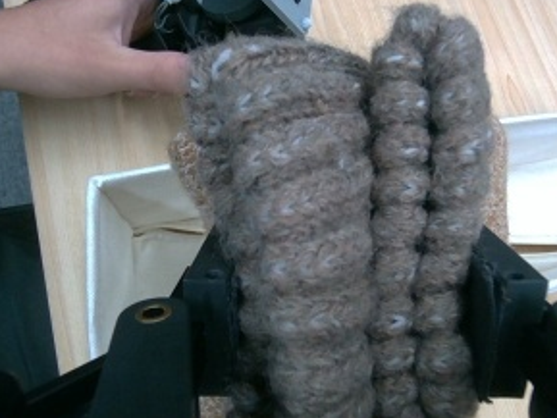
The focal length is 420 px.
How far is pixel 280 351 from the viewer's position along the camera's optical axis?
2.84 inches

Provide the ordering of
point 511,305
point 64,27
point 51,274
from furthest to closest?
1. point 51,274
2. point 64,27
3. point 511,305

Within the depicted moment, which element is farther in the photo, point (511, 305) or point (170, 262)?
point (170, 262)

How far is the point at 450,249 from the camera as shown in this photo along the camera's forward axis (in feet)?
0.253

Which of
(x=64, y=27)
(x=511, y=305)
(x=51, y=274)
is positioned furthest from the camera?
(x=51, y=274)

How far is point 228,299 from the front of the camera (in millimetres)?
75

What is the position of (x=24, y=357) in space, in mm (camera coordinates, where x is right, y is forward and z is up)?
(-178, 304, -104)

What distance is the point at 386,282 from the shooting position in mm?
77

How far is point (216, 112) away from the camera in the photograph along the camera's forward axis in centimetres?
7.9

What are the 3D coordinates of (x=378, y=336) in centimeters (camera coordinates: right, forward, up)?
(1.9, 7.8, -2.4)

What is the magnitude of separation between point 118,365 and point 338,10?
387 mm

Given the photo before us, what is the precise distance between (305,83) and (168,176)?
0.527 feet

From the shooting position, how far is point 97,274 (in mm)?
203

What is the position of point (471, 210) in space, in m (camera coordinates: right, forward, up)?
(0.037, 0.077, 0.000)

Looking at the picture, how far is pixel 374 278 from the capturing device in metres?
0.078

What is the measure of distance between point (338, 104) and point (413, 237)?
2.8 centimetres

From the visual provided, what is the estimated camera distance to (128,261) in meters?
0.269

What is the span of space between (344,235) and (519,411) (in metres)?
0.323

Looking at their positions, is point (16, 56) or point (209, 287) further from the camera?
point (16, 56)

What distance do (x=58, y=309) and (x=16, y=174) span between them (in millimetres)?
786

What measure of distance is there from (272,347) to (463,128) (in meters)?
0.053

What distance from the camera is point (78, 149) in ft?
1.017

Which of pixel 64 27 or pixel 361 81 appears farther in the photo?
pixel 64 27
